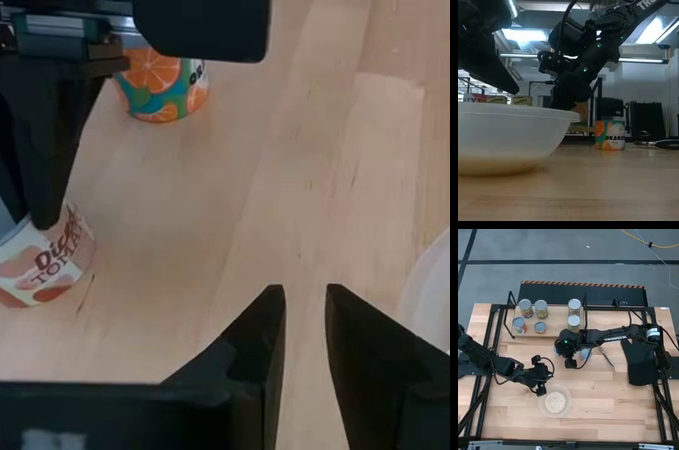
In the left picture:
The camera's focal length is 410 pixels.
<question>To aim at the orange-labelled can at pixel <162, 92>, must I shift up or down in what my camera sees? Answer in JSON.</question>
<answer>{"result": "up"}</answer>
<question>Whether the red-and-white label at pixel <34, 265> is to the gripper's right. Answer in JSON.</question>
<answer>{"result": false}</answer>
<question>Forward gap along the gripper's axis between gripper tips and the orange-labelled can at pixel <162, 92>? (in millimeters) Roughly is fine. Answer in JSON.</question>
<answer>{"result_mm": 166}</answer>
<question>How much reach is still needed along the approach axis to get level with the red-and-white label at pixel <34, 265>? (in millimeters) Roughly is fine. Answer in JSON.</question>
<answer>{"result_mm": 71}</answer>
<question>For alignment with the orange-labelled can at pixel <162, 92>, is a rightward move of the end effector required? Answer in JSON.</question>
<answer>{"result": false}</answer>
